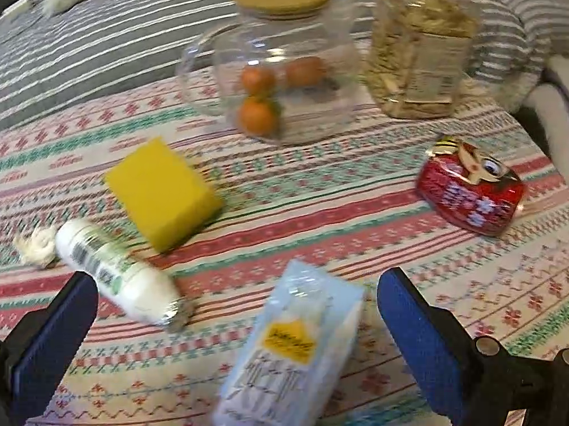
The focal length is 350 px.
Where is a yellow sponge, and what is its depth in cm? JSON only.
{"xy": [167, 200], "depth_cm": 24.7}
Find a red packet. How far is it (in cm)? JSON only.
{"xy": [466, 185], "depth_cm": 21.2}
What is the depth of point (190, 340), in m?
0.208
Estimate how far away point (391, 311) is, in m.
0.101
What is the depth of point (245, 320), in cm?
21.3
